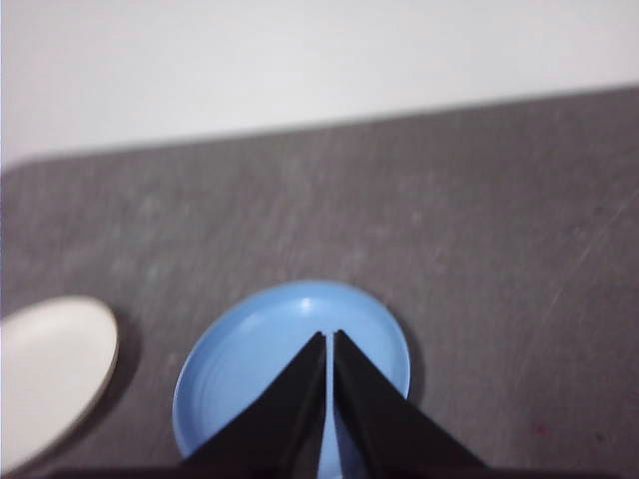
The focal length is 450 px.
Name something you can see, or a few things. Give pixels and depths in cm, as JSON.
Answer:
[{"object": "blue plate", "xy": [271, 360], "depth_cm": 41.1}, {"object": "white plate", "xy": [50, 374], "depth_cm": 45.5}]

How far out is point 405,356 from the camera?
36.5cm

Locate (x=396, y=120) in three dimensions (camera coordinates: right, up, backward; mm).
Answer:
(112, 191, -727)

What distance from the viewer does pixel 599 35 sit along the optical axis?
625mm

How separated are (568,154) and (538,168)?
0.046m

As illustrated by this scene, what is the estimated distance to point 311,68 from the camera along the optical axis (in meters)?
0.713

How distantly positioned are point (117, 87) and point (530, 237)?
27.64 inches

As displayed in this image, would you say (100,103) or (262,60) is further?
(100,103)

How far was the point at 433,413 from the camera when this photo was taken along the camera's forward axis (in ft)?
1.146

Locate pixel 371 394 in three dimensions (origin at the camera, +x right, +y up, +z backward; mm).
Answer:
(9, -30, -87)

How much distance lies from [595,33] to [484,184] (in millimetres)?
292

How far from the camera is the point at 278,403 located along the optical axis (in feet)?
0.276

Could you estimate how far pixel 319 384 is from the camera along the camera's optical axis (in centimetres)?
9.7

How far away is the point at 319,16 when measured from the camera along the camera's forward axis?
2.171 feet

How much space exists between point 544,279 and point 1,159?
1.020 m

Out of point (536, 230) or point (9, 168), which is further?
point (9, 168)

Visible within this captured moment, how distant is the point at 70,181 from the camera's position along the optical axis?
0.804 meters

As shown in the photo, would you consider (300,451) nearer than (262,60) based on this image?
Yes
